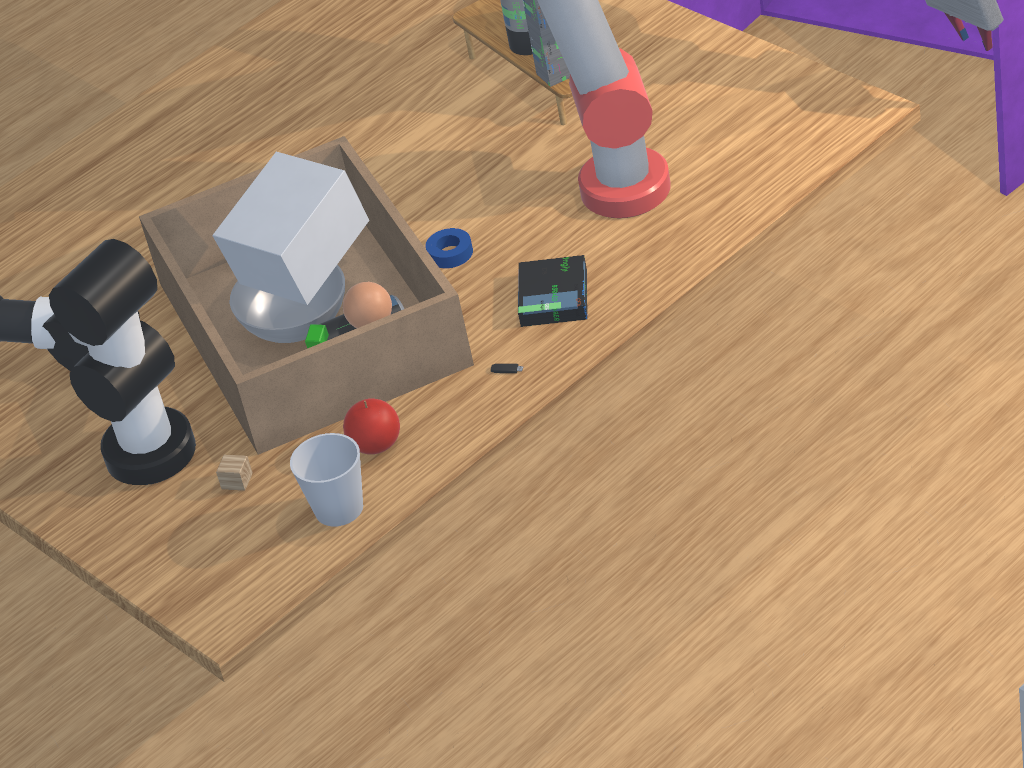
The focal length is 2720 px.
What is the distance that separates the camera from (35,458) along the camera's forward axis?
3482 millimetres

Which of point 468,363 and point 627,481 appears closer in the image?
point 468,363

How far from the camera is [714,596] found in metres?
4.004

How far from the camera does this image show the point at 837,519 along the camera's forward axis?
4082 mm

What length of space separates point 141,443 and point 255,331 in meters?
0.233

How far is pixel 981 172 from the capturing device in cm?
463.9

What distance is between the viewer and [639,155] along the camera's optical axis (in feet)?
11.905

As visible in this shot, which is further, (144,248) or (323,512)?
(144,248)

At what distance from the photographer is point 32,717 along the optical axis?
4041mm

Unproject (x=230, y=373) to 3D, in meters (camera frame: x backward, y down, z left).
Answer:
(-3.358, -0.013, 0.348)

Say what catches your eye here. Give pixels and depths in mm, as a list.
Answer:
- box (291, 227): 3442 mm

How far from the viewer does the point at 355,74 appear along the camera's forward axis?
4009mm

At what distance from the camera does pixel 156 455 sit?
3.396 m

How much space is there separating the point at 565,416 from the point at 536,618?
43.8 cm

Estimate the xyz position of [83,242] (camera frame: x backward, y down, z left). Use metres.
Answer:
(-3.808, -0.198, 0.600)

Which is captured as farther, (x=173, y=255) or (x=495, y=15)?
(x=495, y=15)

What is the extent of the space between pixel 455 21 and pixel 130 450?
0.913 m

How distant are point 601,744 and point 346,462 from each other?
0.738 m
